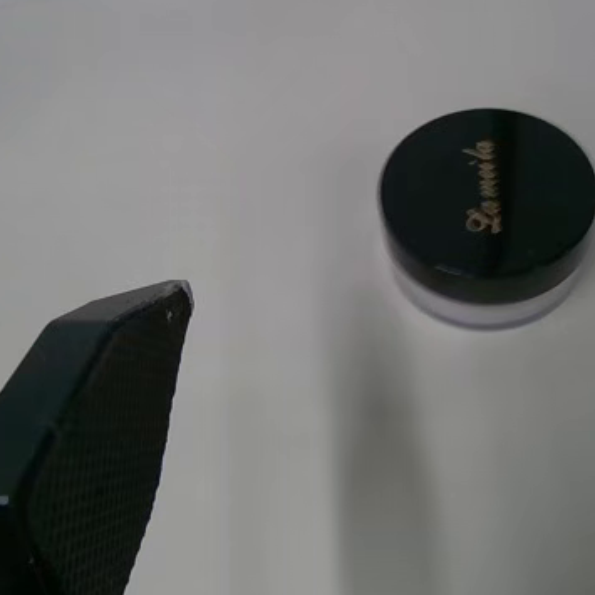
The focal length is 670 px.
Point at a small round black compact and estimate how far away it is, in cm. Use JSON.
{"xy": [490, 193], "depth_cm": 16.3}
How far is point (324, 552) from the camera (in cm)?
14.0
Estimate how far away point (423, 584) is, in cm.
13.4
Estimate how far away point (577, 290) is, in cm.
16.8
